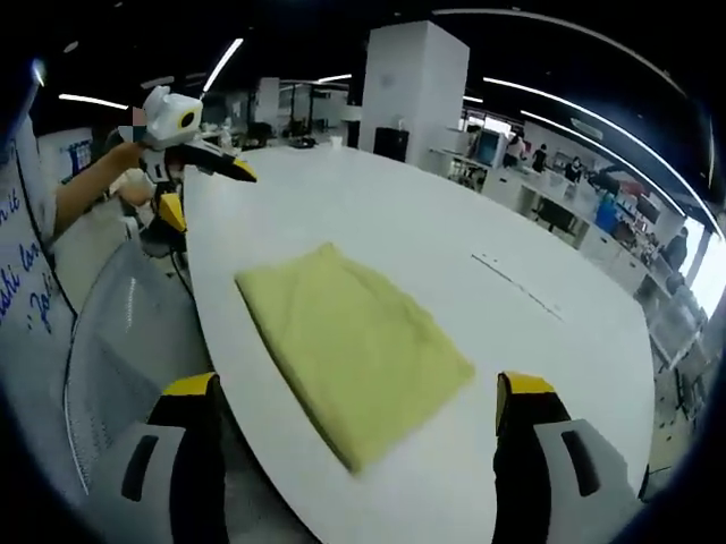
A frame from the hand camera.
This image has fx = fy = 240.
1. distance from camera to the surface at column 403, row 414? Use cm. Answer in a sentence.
Seen from the camera, the surface at column 403, row 414 lies at a depth of 24 centimetres.
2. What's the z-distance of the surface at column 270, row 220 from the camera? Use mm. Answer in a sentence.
The range from the camera to the surface at column 270, row 220 is 589 millimetres.
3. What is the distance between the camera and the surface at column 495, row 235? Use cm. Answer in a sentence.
The estimated depth of the surface at column 495, row 235 from the camera is 66 centimetres.
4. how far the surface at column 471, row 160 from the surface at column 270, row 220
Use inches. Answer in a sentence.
Measured point to point, the surface at column 471, row 160 and the surface at column 270, row 220 are 92 inches apart.
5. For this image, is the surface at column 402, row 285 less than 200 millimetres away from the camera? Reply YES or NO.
NO
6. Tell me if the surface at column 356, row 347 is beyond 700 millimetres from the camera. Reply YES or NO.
NO
